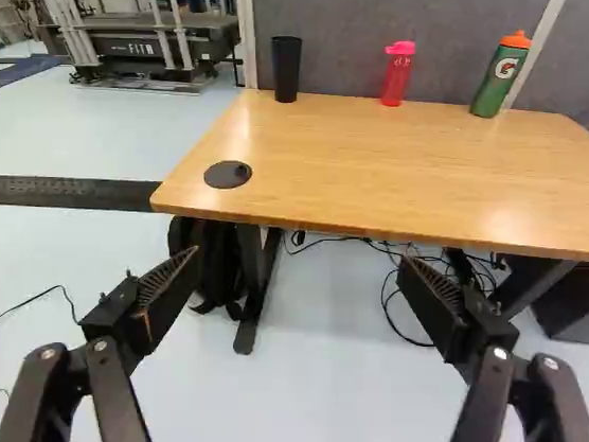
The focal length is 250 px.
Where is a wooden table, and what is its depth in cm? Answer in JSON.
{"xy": [374, 162], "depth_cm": 54.9}
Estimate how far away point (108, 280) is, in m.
1.049
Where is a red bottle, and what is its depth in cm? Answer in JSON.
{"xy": [398, 73], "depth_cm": 72.0}
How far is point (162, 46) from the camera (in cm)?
237.2
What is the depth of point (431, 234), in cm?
39.3
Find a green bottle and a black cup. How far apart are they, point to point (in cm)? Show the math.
Green bottle: at (499, 80), depth ≈ 66.8 cm
Black cup: at (286, 68), depth ≈ 70.2 cm
Offset in the image plane ≈ 57.8 cm
Depth offset = 70.2 - 66.8 = 3.4 cm
Straight-line distance = √(offset in the image plane² + depth offset²) = √(57.8² + 3.4²) = 57.9 cm
